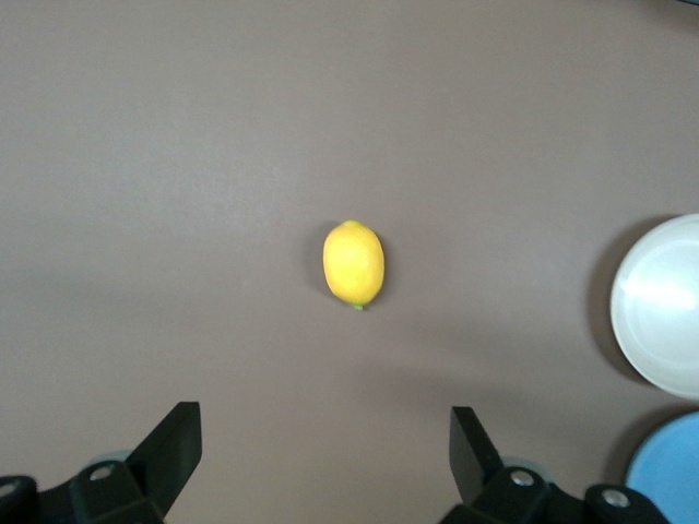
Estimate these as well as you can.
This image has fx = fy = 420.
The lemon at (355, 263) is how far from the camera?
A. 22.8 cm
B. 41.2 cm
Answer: B.
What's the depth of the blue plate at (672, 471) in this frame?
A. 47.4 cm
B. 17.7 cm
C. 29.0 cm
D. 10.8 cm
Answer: A.
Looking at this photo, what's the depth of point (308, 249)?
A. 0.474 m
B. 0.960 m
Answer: A.
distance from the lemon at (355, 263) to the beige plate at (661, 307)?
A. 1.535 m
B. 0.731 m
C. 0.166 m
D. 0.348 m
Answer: D.
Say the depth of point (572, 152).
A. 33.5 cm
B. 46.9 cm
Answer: B.
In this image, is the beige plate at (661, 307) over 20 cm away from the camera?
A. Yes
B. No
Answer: A.
